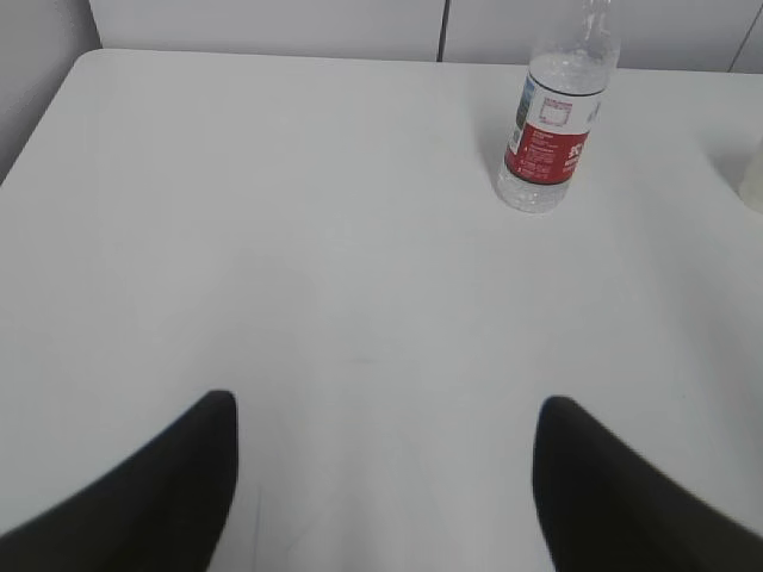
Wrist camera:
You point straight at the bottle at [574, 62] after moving 13.2 cm right and 5.7 cm up.
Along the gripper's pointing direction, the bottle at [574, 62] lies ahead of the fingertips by 34.4 cm.
